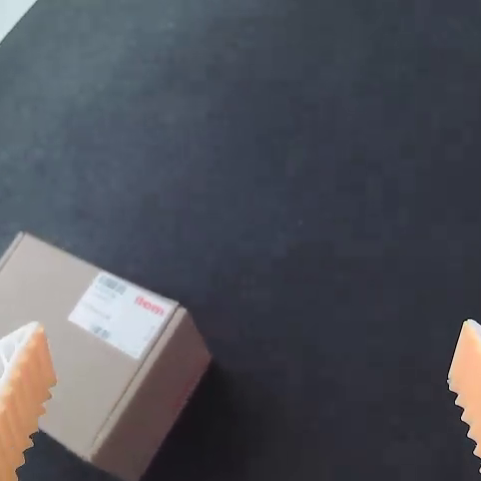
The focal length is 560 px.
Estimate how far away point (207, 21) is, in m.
0.731
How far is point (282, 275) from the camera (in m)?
0.479
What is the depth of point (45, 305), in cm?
38.9
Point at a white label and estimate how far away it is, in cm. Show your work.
Pixel: (120, 302)
Opposite edges: (104, 341), (137, 286)
Size in the image = √((137 − 104)² + (341 − 286)²) = 64 px
True size ≈ 4.6 cm
Distance = focal length × true size ÷ size in the image = 560 × 4.6 ÷ 64 = 40.2 cm
